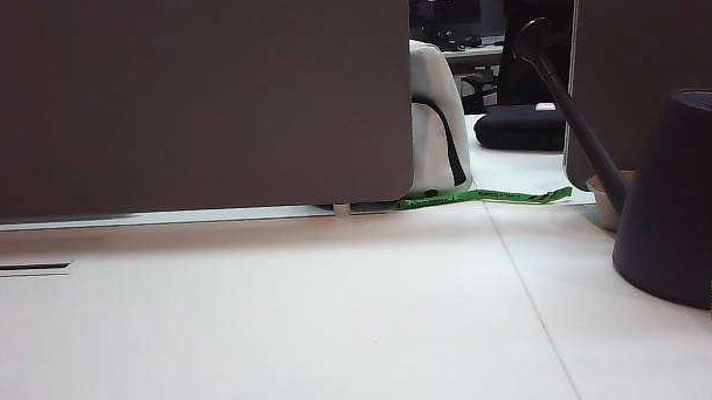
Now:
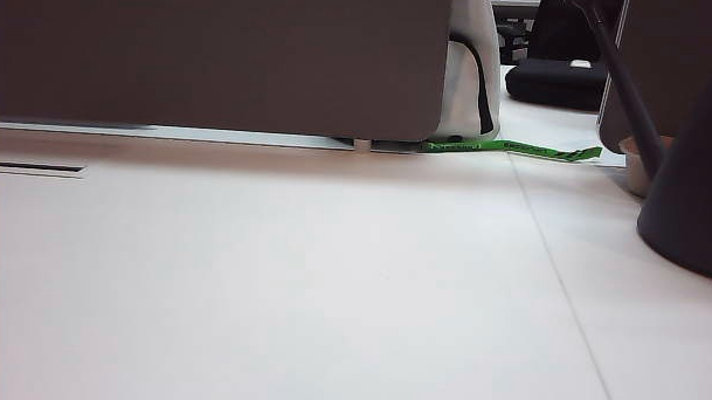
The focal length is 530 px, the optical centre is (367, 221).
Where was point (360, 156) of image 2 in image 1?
[341, 220]
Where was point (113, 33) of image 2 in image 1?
[92, 130]
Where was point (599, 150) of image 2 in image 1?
[569, 189]
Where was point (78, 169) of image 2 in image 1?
[64, 265]
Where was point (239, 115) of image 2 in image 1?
[219, 193]
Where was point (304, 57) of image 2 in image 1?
[277, 133]
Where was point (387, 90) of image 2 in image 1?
[359, 155]
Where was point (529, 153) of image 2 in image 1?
[503, 200]
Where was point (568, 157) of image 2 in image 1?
[541, 199]
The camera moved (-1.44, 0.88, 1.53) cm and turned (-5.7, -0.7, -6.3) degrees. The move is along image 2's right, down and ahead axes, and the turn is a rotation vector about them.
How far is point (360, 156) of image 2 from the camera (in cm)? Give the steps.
Same point in image 1: (341, 220)
Lens distortion: small
Without the rotation = (341, 220) rotated by (5.7, 0.7, 6.3) degrees = (351, 165)
Shift in x = 351 - 360 = -9 px, too small to triangulate
Depth: about 70.6 cm
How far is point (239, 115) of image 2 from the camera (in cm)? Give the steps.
Same point in image 1: (219, 193)
Lens distortion: small
Without the rotation = (219, 193) rotated by (5.7, 0.7, 6.3) degrees = (231, 124)
Shift in y = 124 - 115 = 9 px, too small to triangulate
Depth: about 70.5 cm
